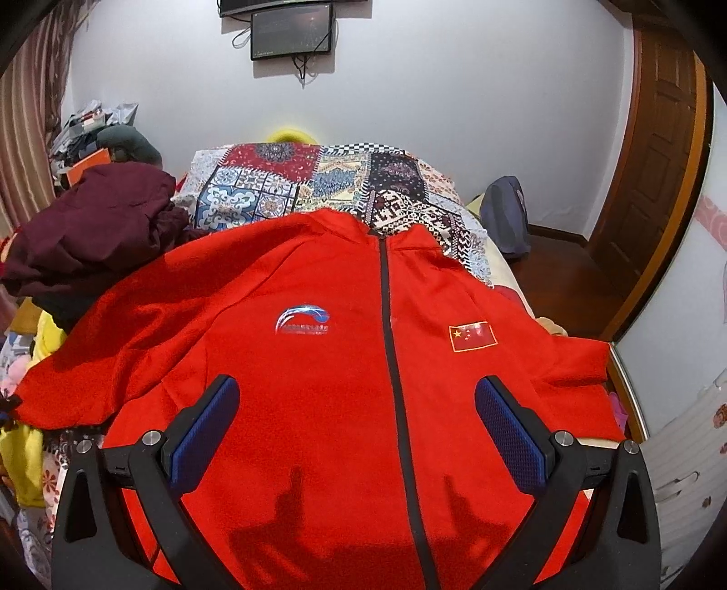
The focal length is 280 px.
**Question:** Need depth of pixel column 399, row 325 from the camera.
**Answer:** About 320 millimeters.

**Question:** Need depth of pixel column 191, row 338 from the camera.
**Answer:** About 278 millimeters.

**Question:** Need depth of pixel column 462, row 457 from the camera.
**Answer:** About 199 millimeters.

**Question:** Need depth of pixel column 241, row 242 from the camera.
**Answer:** About 336 millimeters.

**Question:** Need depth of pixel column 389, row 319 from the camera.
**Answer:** About 323 millimeters.

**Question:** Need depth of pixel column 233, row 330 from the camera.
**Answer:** About 285 millimeters.

